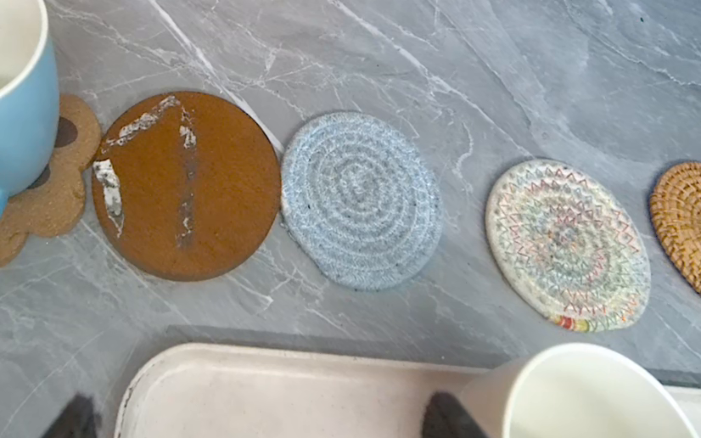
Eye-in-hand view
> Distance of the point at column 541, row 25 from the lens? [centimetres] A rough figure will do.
47
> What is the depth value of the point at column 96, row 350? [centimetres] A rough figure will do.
29
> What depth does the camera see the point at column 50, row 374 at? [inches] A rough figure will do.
11
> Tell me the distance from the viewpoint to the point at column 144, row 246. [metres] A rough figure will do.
0.30
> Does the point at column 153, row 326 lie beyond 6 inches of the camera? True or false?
True.
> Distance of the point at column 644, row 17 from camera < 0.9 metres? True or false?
True.
